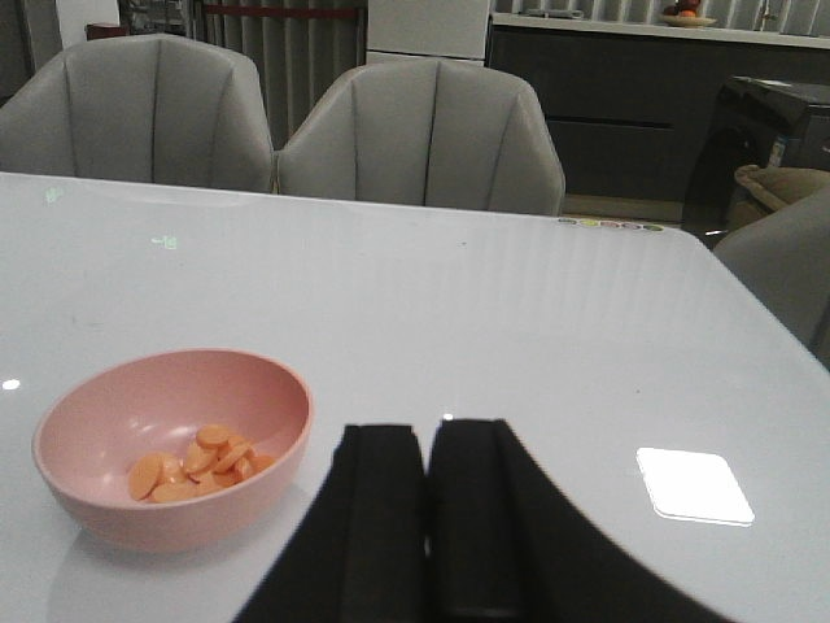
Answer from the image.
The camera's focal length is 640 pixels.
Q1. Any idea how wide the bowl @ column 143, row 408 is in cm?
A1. 13.1

